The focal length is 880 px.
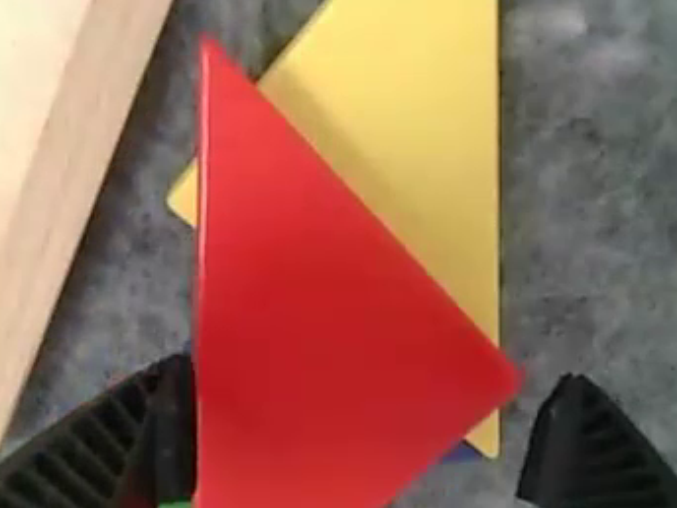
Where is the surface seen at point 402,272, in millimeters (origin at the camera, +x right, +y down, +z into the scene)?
(9, 3, 131)

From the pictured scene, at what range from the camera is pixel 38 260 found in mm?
131

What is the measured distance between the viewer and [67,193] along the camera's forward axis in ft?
0.42

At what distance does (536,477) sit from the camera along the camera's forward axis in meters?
0.12

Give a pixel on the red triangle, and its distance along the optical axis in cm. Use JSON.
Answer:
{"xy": [317, 325], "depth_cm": 13.0}

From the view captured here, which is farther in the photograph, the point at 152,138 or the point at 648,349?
the point at 648,349

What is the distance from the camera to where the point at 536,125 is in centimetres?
14.6

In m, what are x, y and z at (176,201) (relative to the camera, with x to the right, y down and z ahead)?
(-0.025, -0.008, 0.135)

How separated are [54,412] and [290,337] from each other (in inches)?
1.85

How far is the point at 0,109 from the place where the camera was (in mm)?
132

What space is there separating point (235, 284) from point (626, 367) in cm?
7.4

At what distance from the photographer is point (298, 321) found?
12.9 cm

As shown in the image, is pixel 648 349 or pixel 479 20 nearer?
pixel 479 20

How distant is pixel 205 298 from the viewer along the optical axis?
0.414ft

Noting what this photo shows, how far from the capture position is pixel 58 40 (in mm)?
131

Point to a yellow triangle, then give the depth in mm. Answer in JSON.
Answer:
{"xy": [416, 107], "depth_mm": 134}
